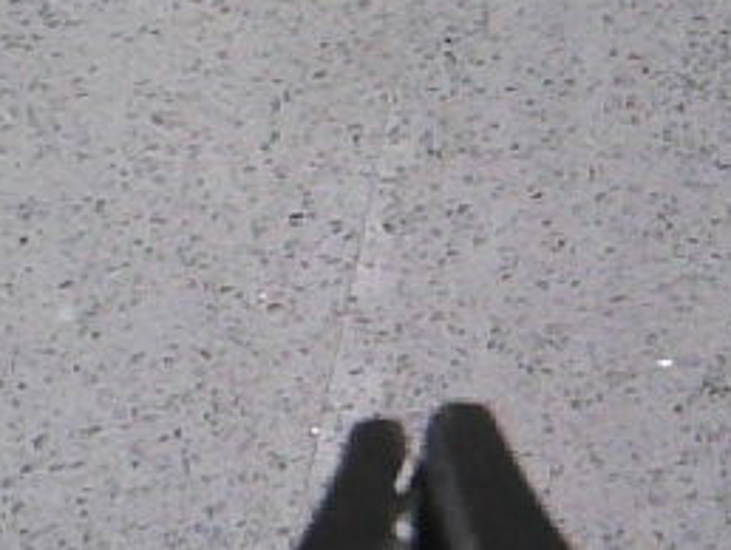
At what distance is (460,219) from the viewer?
328mm

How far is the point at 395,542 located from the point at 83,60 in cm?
28.1

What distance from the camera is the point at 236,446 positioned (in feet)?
0.98

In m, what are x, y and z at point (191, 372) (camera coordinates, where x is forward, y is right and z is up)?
(0.309, -0.038, -0.021)

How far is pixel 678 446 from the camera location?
11.71 inches

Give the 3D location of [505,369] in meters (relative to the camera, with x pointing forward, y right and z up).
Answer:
(0.308, 0.031, -0.021)

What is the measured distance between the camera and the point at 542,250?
1.061ft

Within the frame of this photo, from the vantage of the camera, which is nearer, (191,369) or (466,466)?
(466,466)

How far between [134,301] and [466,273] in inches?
2.96

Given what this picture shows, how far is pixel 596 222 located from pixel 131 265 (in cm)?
10.8

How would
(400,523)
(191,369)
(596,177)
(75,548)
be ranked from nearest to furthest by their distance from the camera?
(400,523), (75,548), (191,369), (596,177)

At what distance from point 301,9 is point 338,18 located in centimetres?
1.0

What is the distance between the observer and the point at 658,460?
296mm

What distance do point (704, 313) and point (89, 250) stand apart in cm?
14.1

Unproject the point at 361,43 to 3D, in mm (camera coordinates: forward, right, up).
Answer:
(357, -1, 60)

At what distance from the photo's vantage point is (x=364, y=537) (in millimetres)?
94

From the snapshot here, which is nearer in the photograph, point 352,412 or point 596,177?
point 352,412

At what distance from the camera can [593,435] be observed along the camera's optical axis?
0.30 metres

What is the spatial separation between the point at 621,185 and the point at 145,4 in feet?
0.44

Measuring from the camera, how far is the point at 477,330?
0.31m

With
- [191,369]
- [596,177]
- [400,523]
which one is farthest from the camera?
[596,177]

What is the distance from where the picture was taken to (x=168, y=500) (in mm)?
294

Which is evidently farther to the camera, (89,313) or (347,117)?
(347,117)
